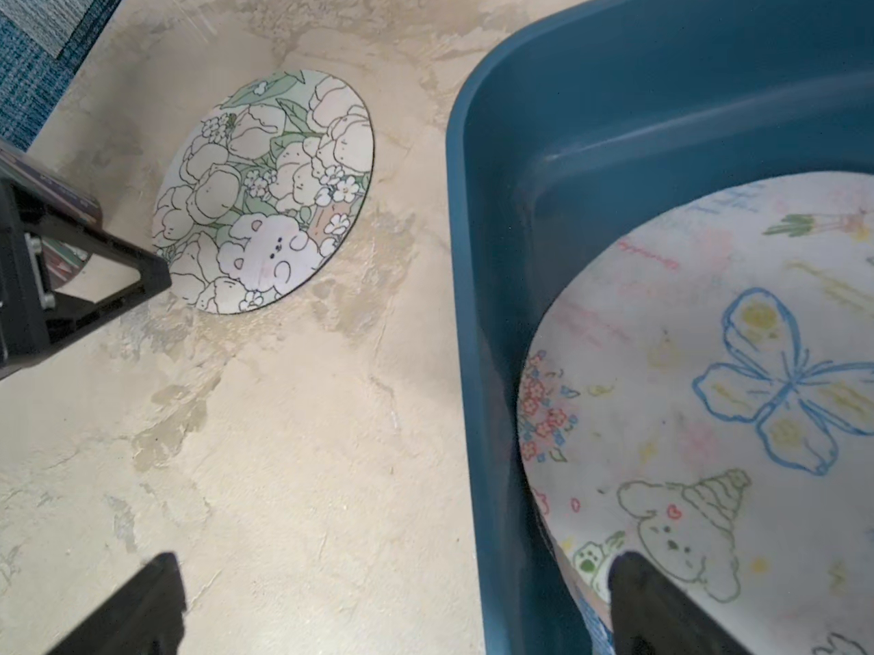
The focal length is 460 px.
- alignment offset from the tool axis to the storage box located at 673,60 (cm; positive means right and up): (+12.5, +9.4)
- measured fingertip distance to the butterfly coaster located at 813,379 (cm): 15.8
